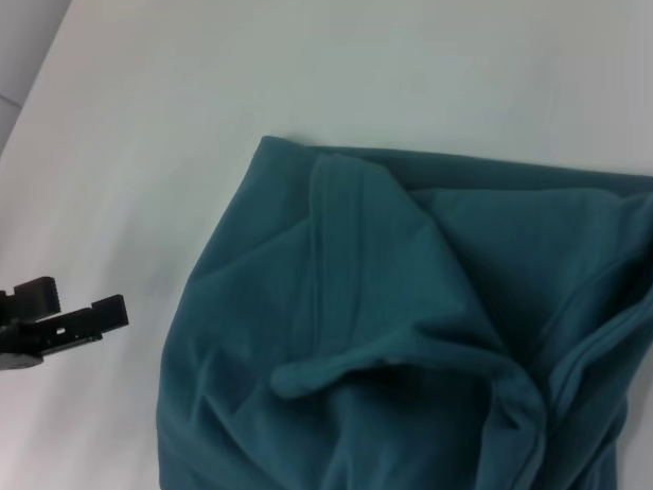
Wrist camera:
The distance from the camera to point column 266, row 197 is 41.1 cm.
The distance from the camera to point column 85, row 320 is 39.1 cm.
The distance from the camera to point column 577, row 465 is 26.0 cm.
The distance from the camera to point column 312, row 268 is 36.3 cm.
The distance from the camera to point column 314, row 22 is 45.2 cm.
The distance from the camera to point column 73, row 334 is 38.9 cm.
